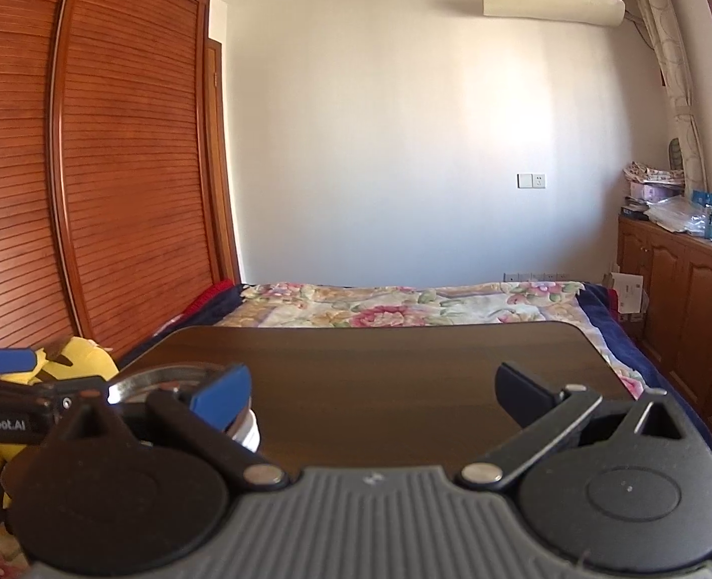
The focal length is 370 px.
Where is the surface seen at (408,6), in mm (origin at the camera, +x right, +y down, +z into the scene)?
(293, -1718, 1756)

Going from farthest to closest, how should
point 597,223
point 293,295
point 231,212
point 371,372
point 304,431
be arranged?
point 231,212 > point 597,223 > point 293,295 > point 371,372 > point 304,431

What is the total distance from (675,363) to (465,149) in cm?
159.7

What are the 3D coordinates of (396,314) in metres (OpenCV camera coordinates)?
(0.143, 0.087, 1.308)

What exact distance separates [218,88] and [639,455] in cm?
266.3

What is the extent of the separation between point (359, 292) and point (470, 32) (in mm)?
1656

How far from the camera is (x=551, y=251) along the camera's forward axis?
1980mm

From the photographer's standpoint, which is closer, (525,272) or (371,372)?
(371,372)

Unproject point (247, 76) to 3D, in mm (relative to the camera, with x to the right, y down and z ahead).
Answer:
(-755, -1428, 2130)

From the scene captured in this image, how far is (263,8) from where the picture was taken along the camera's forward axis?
6.419 feet

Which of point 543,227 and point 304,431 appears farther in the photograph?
point 543,227

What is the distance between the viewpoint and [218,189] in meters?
1.436

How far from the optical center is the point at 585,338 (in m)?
0.440

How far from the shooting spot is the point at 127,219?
985 mm

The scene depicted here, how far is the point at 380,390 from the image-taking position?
1.310 ft

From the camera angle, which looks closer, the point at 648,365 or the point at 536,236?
the point at 648,365

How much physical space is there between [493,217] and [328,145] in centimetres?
107.8

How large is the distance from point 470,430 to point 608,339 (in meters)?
0.901

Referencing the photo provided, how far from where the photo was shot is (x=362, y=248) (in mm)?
2278

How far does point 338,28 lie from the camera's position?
1.900m

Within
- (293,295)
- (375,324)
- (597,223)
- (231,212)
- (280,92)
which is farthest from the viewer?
(231,212)

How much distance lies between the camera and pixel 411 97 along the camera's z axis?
1.936m

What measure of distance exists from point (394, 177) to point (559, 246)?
42.27 inches
